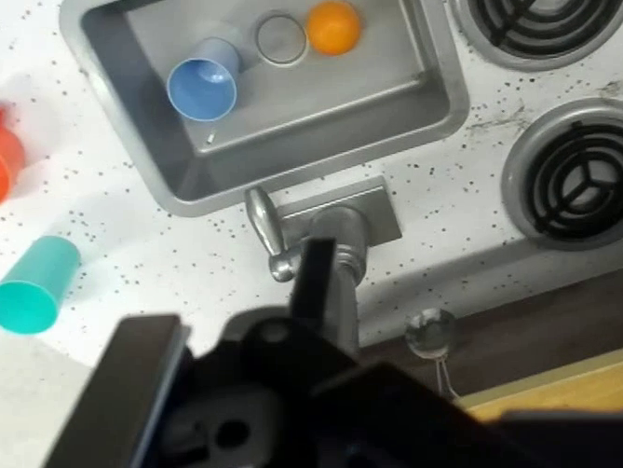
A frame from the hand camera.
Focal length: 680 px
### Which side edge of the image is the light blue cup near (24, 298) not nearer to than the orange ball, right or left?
right

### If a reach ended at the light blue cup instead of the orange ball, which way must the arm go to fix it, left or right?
right

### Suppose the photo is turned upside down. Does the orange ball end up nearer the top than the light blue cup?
no

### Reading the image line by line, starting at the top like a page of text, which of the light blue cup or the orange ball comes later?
the light blue cup

